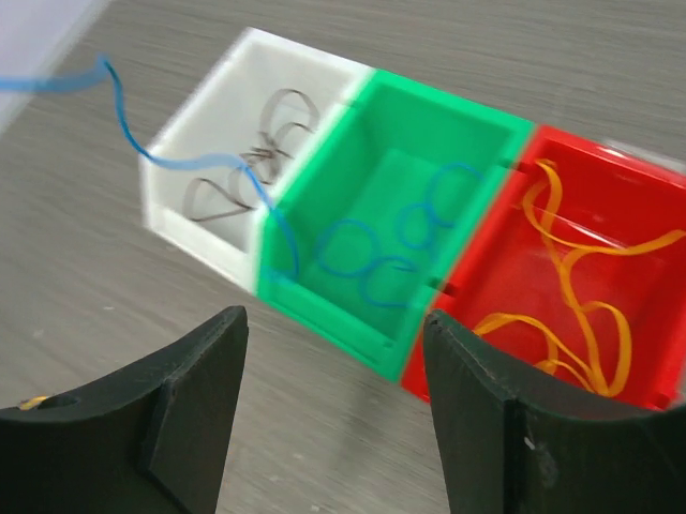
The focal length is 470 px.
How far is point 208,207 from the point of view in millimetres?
409

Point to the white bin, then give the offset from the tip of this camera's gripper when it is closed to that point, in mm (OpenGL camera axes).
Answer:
[213,118], offset (-101, 132, -226)

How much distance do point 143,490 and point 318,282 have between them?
0.289m

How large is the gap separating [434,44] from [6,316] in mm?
466

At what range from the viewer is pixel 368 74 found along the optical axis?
332 millimetres

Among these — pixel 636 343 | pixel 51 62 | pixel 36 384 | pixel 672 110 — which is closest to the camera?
pixel 636 343

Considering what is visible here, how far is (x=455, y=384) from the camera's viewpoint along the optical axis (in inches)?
4.23

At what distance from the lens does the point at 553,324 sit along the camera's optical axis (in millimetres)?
308

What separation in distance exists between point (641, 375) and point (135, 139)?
0.467m

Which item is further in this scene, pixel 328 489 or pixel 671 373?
pixel 328 489

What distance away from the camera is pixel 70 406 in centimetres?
7.0

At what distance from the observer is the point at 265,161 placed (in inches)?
16.39

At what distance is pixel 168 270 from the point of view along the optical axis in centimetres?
39.7

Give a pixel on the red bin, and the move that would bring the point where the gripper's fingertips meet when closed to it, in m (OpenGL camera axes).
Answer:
(642, 171), offset (0.173, 0.068, -0.112)

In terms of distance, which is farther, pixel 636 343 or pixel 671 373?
pixel 636 343

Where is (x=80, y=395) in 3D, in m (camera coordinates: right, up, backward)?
(-0.045, -0.024, -0.079)

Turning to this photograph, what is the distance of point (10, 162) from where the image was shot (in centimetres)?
49.5

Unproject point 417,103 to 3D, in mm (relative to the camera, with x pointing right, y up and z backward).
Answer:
(52, 107, -323)

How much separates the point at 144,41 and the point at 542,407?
0.590m

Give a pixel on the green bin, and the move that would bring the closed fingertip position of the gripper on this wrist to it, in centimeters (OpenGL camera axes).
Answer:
[449,102], offset (7.5, 12.3, -15.9)
